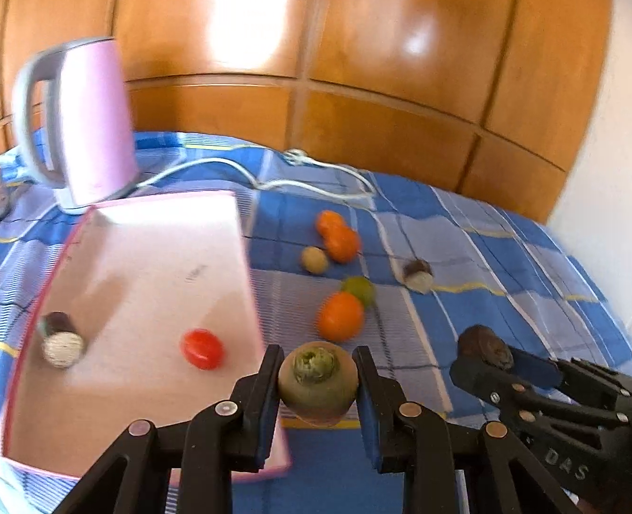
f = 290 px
[request] Tell me whether the spot at pixel [347, 281] is closer to the camera than the spot at pixel [560, 206].
[reply] Yes.
[request] Distance from camera: which is greater, the spot at pixel [153, 375] or the spot at pixel [436, 343]? Reply in plain English.
[reply] Looks like the spot at pixel [436, 343].
[request] Can you tell how far the spot at pixel [78, 228] is from the camera? Reply in plain English.
[reply] Close to 9.6 in.
[request] How far does the spot at pixel [109, 235] lie from the point of view of this shot? Reply in plain English.
[reply] Looks like 10.8 in.
